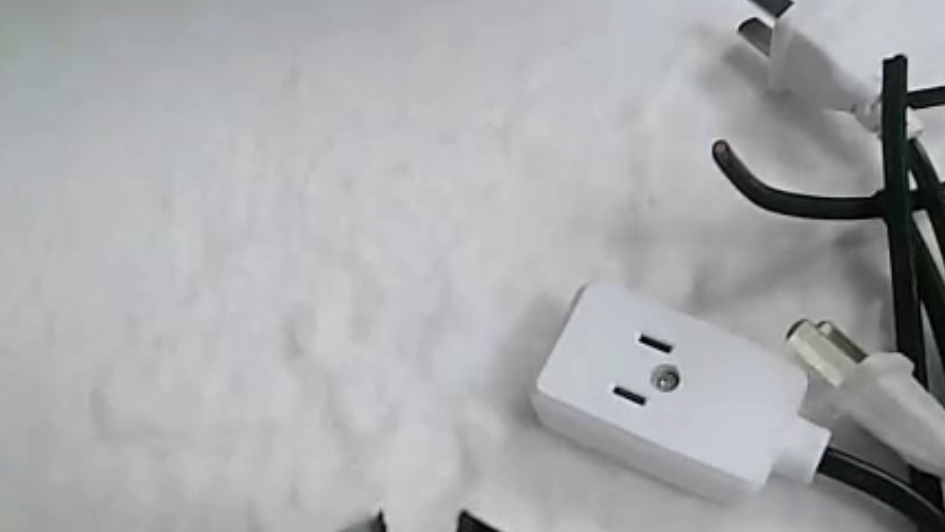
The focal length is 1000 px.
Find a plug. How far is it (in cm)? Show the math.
Position in the image: (679, 400)
Edge pixels: (556, 346), (819, 458)
Span in the image = sqrt((819 - 556)^2 + (458 - 346)^2) = 286 px
Real span ≈ 5.5 cm
Distance = focal length * real span / span in the image = 1000 * 5.5 / 286 = 19.2 cm
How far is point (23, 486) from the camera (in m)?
0.243
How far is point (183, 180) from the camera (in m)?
0.273
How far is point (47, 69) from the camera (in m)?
0.304
